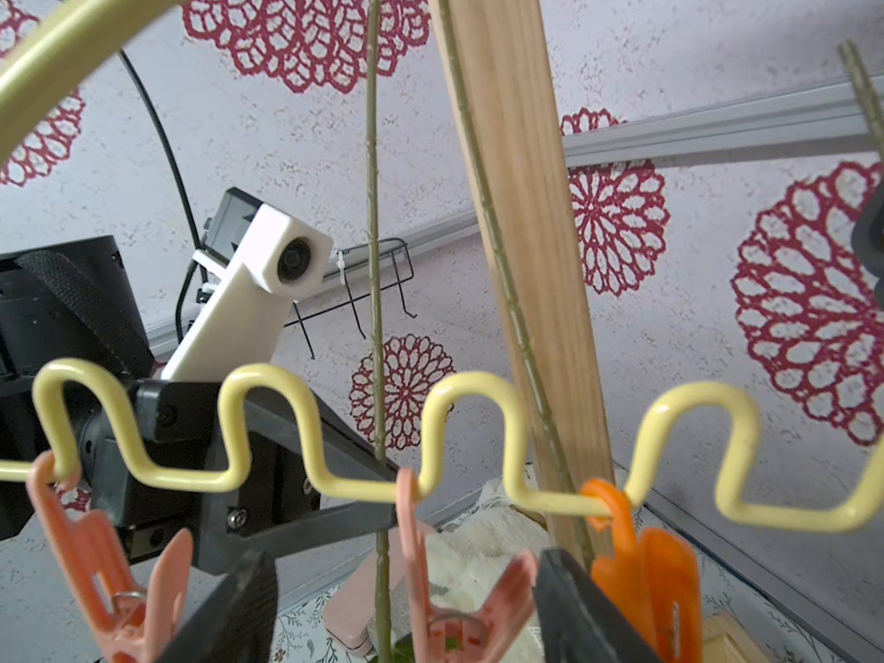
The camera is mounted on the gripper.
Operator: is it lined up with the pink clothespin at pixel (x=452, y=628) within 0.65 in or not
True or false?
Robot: false
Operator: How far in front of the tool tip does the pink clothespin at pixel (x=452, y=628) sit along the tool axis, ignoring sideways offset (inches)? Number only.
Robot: 0.3
